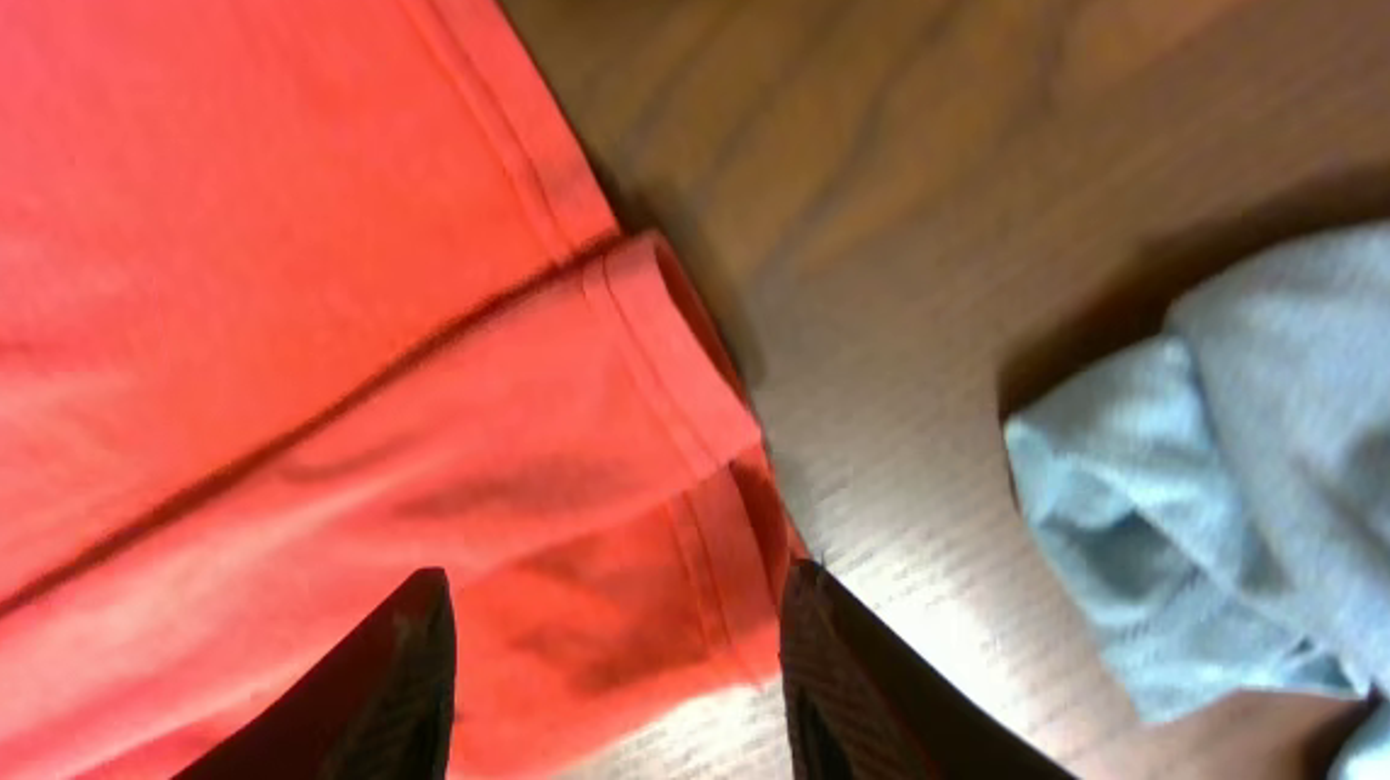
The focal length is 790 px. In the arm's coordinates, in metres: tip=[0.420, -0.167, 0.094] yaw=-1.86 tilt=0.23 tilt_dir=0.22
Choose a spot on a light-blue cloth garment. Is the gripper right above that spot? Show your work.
Light-blue cloth garment: pixel (1206, 455)
Where the gripper would land: (660, 398)
Error right in the picture ≈ 0.114 m
Error up in the picture ≈ -0.004 m
Picture right, in the arm's axes = (cos(yaw), sin(yaw)) = (cos(-1.86), sin(-1.86)) = (-0.285, -0.958)
Picture up, in the arm's axes = (-sin(yaw), cos(yaw)) = (0.958, -0.285)
Move = error right × picture right + error up × picture up = 0.114 × (-0.285, -0.958) + (-0.004) × (0.958, -0.285) = (-0.036, -0.108) m
Target = tip + move = (0.420, -0.167) + (-0.036, -0.108) = (0.384, -0.275) m
Length of the move = √((-0.036)² + (-0.108)²) = 0.114 m
Lined up (within 0.02 m)? 0.114 ≥ 0.02, so no
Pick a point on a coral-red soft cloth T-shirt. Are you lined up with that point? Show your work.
Coral-red soft cloth T-shirt: pixel (275, 355)
Where the gripper would land: (660, 398)
Error right in the picture ≈ -0.100 m
Error up in the picture ≈ 0.005 m
Picture right, in the arm's axes = (cos(yaw), sin(yaw)) = (cos(-1.86), sin(-1.86)) = (-0.285, -0.958)
Picture up, in the arm's axes = (-sin(yaw), cos(yaw)) = (0.958, -0.285)
Move = error right × picture right + error up × picture up = -0.100 × (-0.285, -0.958) + 0.005 × (0.958, -0.285) = (0.033, 0.094) m
Target = tip + move = (0.420, -0.167) + (0.033, 0.094) = (0.453, -0.073) m
Length of the move = √(0.033² + 0.094²) = 0.100 m
Lined up (within 0.02 m)? 0.100 ≥ 0.02, so no
